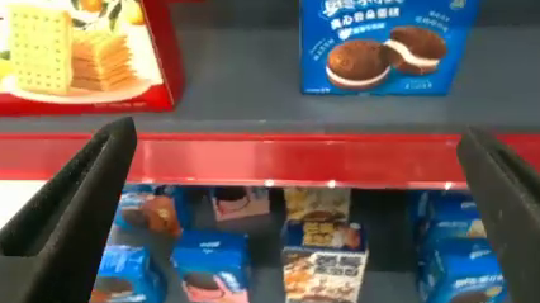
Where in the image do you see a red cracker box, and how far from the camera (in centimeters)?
(24, 20), 26.4 centimeters

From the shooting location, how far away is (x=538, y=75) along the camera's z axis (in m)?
0.330

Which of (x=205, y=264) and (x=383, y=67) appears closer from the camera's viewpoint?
(x=383, y=67)

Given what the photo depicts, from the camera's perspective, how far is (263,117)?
0.313 meters

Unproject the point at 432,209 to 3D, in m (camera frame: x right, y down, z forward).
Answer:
(0.228, 0.081, 0.585)

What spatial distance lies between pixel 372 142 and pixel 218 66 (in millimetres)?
149

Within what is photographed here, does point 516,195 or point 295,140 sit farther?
point 295,140

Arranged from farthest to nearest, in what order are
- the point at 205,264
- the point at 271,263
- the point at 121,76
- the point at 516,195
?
1. the point at 271,263
2. the point at 205,264
3. the point at 121,76
4. the point at 516,195

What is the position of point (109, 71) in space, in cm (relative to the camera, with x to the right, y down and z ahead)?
(-11.3, -5.6, 29.3)

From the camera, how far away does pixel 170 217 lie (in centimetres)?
69.0

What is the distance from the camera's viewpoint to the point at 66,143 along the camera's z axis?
0.319m

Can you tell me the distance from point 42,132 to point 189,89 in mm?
118

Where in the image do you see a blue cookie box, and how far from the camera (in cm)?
[391, 14], 27.7 cm

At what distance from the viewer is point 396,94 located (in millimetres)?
322

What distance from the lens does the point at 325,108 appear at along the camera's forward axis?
1.040 feet

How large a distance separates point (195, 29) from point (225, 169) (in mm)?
161

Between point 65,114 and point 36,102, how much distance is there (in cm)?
2.2

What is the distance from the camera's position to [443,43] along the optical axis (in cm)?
29.0

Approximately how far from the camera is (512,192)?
0.330ft
